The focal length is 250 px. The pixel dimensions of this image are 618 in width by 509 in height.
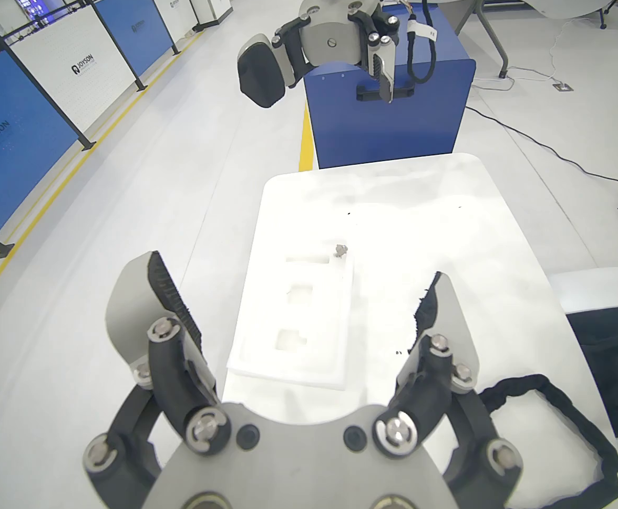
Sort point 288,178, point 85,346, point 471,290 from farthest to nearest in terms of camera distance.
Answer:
1. point 85,346
2. point 288,178
3. point 471,290

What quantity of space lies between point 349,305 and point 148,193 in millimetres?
2053

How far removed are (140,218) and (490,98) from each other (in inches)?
108.73

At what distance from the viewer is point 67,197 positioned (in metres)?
2.160

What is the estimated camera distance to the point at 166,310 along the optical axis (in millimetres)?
89

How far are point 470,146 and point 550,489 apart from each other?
1831 mm

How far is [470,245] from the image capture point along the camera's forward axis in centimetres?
52.2

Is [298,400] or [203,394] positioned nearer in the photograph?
[203,394]

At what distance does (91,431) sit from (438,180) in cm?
161.8

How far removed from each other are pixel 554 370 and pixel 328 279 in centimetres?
38.8

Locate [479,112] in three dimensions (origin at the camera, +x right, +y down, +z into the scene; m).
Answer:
(1.248, -1.044, 1.815)

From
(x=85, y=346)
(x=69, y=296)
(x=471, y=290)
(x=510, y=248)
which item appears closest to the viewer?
(x=471, y=290)

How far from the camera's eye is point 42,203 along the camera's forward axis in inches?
86.53

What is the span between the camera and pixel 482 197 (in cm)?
59.0

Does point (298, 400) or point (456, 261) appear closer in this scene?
point (298, 400)

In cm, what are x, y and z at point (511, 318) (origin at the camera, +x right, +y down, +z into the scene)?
(35.1, 11.0, 42.4)

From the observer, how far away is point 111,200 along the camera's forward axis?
197.8cm

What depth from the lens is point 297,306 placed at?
0.470 meters

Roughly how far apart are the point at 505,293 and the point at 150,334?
0.557m

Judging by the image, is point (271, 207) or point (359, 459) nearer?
point (359, 459)

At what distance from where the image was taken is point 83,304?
1.386 m

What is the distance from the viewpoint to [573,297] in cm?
65.9

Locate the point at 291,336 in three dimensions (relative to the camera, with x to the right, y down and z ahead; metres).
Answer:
(-0.030, 0.144, 0.436)
